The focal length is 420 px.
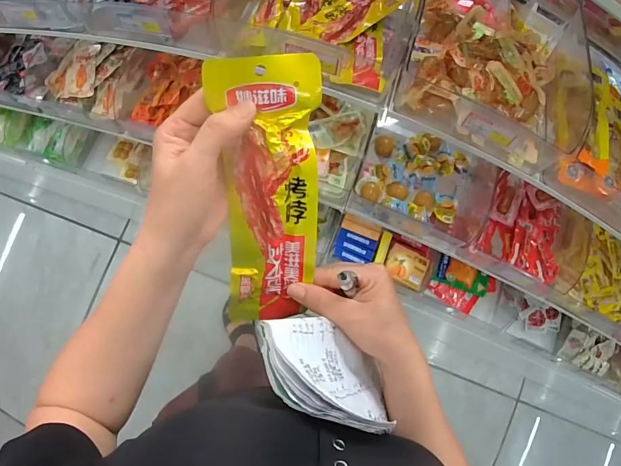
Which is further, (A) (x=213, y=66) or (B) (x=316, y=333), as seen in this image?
(B) (x=316, y=333)

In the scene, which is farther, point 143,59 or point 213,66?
point 143,59

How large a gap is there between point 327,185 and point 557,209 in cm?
51.9

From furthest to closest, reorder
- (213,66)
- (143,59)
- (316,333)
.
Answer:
(143,59) → (316,333) → (213,66)

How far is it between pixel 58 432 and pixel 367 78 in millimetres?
559

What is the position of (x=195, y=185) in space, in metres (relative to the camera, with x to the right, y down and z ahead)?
(-0.074, -0.032, 0.266)

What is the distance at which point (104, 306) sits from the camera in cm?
28.8

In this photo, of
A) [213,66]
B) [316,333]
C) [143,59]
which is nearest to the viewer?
[213,66]

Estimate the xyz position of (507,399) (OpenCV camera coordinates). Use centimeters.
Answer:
(74.0, 55.8, 131.0)

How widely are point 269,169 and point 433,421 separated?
27.5 cm

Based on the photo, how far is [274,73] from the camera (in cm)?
26.2

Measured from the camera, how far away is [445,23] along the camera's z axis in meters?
0.58

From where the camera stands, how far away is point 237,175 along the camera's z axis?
31.1cm

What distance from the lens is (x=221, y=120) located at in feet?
0.84

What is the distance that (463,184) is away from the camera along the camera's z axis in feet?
2.96

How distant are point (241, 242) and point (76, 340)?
0.16m

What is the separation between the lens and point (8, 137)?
1.01 metres

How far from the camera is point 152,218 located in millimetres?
274

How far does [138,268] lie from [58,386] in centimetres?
13.4

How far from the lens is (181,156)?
25.9 cm

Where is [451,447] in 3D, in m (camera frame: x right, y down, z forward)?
(0.152, 0.206, 0.365)

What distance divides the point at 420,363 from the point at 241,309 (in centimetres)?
17.7
